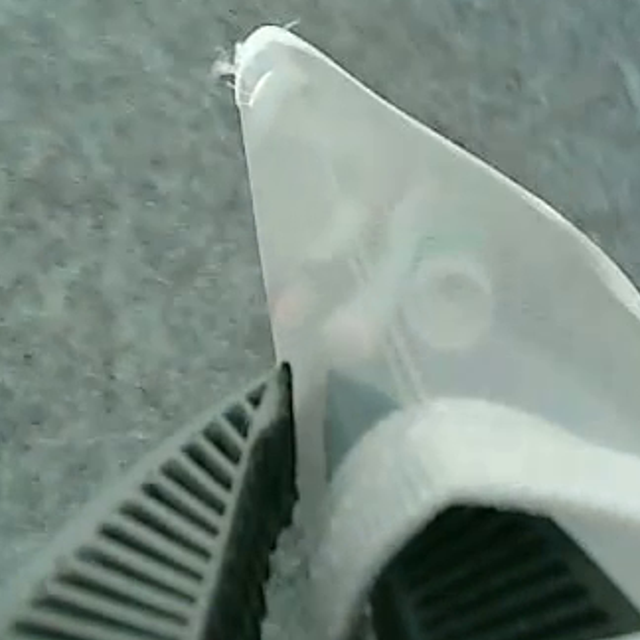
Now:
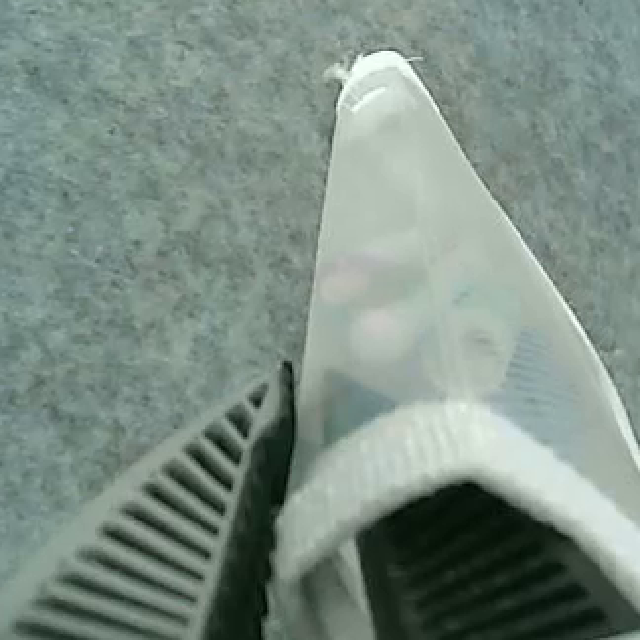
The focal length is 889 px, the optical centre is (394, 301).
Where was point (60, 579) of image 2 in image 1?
on the gripper
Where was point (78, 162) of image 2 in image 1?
out of view
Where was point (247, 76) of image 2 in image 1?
[73, 1]
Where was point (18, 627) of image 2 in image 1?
on the gripper
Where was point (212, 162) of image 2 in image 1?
[54, 99]
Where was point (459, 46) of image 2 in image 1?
out of view
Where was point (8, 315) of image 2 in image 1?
out of view
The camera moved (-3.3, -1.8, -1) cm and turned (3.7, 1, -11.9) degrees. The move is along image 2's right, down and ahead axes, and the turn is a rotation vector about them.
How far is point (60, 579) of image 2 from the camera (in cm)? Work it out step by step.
Same point in image 1: it moves with the camera, so can't triangulate
Depth by eye ≈ 8.8 cm
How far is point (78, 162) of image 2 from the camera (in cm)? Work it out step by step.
Same point in image 1: out of view, so can't triangulate
Depth by eye ≈ 24.4 cm
